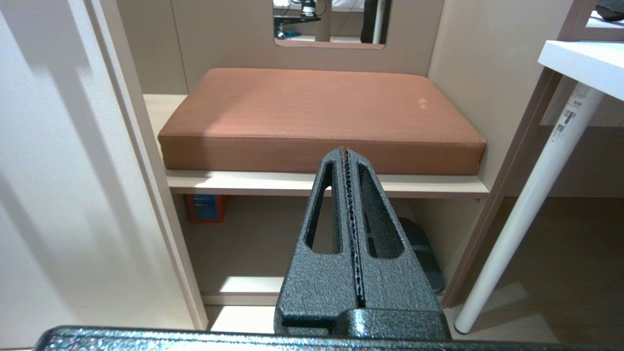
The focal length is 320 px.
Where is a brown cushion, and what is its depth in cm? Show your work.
Position in the image: (317, 112)
Edges: (169, 118), (471, 124)
Apparent size = sqrt((471 - 169)^2 + (124 - 118)^2) = 302 px
Physical size ≈ 67.1 cm
Depth = focal length * physical size / apparent size = 320 * 67.1 / 302 = 71.1 cm
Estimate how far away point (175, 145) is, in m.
0.646
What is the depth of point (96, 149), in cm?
47.8
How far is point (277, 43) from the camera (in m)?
0.949
